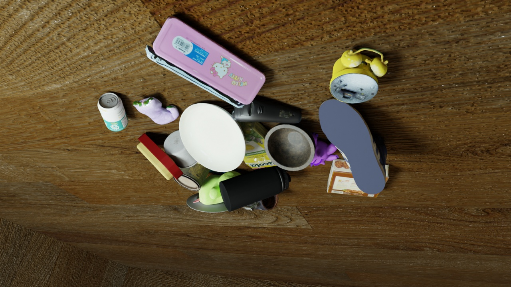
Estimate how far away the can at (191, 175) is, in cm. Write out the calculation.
Edge pixels: (179, 168), (204, 183)
Actual size across the view ≈ 8.5 cm
Apparent size = √((204 - 179)² + (183 - 168)²) = 29 px
Focal length ≈ 370 px
Depth = focal length · actual size / apparent size = 370 · 8.5 / 29 = 108.4 cm
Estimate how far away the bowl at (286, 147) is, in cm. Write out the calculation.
Edge pixels: (264, 147), (314, 147)
Actual size across the view ≈ 11.8 cm
Apparent size = 314 - 264 = 50 px
Depth = focal length · actual size / apparent size = 370 · 11.8 / 50 = 87.3 cm
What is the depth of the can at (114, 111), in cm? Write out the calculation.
Edge pixels: (105, 93), (121, 130)
Actual size across the view ≈ 9.8 cm
Apparent size = √((121 - 105)² + (130 - 93)²) = 40 px
Depth = focal length · actual size / apparent size = 370 · 9.8 / 40 = 90.7 cm
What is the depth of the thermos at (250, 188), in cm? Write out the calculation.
Edge pixels: (222, 197), (288, 174)
Actual size across the view ≈ 19.5 cm
Apparent size = √((288 - 222)² + (197 - 174)²) = 70 px
Depth = focal length · actual size / apparent size = 370 · 19.5 / 70 = 103.1 cm
